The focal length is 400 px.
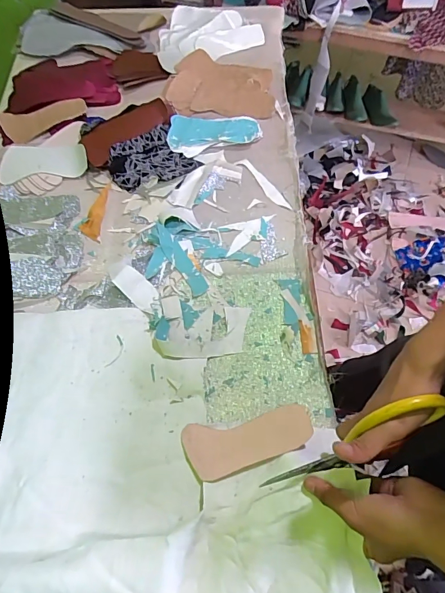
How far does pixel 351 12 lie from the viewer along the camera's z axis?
3.821 feet

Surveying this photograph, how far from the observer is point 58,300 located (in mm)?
612

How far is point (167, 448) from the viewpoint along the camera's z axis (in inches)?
20.51

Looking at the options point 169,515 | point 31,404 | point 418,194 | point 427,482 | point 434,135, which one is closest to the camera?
point 427,482

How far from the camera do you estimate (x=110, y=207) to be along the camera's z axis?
698 mm

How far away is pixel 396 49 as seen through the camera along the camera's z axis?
118.5cm

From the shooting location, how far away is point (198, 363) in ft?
1.852

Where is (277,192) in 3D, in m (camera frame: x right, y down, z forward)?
(0.099, -0.189, 0.725)

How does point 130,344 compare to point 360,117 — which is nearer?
point 130,344

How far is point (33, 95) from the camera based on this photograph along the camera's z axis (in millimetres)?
780

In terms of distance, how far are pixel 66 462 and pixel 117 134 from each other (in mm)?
559

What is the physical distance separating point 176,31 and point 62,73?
0.279 metres

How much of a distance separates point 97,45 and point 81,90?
14.6 centimetres

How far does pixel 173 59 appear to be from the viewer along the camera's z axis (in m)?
0.869

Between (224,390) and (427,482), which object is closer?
(427,482)

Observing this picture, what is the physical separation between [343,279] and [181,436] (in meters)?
1.140

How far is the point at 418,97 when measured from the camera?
5.742 ft

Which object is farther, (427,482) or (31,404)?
(31,404)

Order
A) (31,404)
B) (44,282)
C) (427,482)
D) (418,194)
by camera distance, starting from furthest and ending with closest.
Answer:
(418,194) → (44,282) → (31,404) → (427,482)

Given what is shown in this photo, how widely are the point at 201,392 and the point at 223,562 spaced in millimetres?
196

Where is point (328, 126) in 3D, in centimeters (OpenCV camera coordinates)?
(47.7, -76.5, 180.8)

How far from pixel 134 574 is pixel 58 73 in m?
0.881

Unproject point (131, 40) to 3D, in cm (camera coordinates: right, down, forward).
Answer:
(-19.8, -55.8, 87.0)
